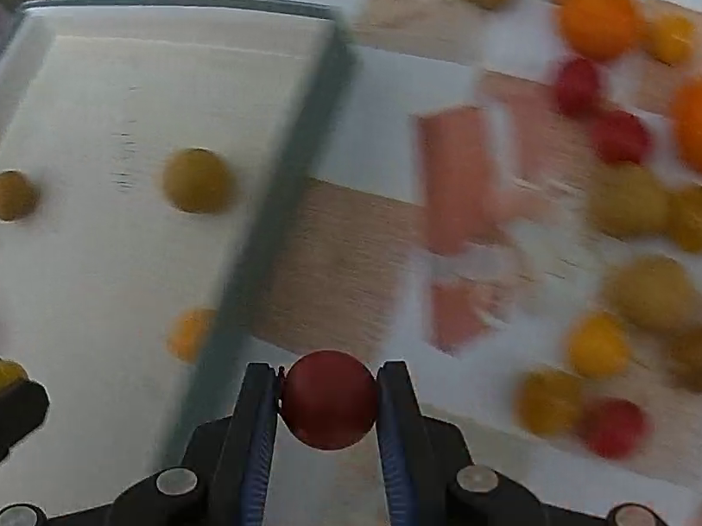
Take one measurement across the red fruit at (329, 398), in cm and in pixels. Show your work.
Actual size ~ 2.4 cm
Edge pixels: (329, 350), (329, 451)
Size in pixels = 451 - 350 = 101 px
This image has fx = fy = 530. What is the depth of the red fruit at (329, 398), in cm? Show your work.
Depth = focal length * actual size / size in pixels = 530 * 2.4 / 101 = 12.6 cm
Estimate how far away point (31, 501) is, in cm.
20.3
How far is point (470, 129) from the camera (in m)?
0.197
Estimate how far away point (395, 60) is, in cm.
21.6
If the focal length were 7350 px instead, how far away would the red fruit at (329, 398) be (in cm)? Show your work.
Depth = focal length * actual size / size in pixels = 7350 * 2.4 / 101 = 174.7 cm
